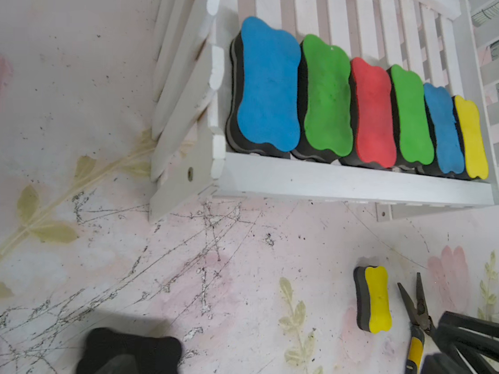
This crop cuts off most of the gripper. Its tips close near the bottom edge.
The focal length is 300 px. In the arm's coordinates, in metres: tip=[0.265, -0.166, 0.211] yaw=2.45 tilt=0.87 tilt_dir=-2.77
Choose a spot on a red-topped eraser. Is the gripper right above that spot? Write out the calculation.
Red-topped eraser: at (375, 152)
Spot straight below the gripper: (167, 319)
Error right in the image ≈ 0.094 m
Error up in the image ≈ 0.104 m
Image right, in the arm's axes = (cos(yaw), sin(yaw)) = (cos(2.45), sin(2.45)) = (-0.770, 0.638)
Image up, in the arm's axes = (-sin(yaw), cos(yaw)) = (-0.638, -0.770)
Move = error right × image right + error up × image up = 0.094 × (-0.770, 0.638) + 0.104 × (-0.638, -0.770) = (-0.139, -0.020) m
Goal = tip + move = (0.265, -0.166) + (-0.139, -0.020) = (0.126, -0.186) m
Distance to move = √((-0.139)² + (-0.020)²) = 0.140 m
Lined up (within 0.02 m)? 0.140 ≥ 0.02, so no
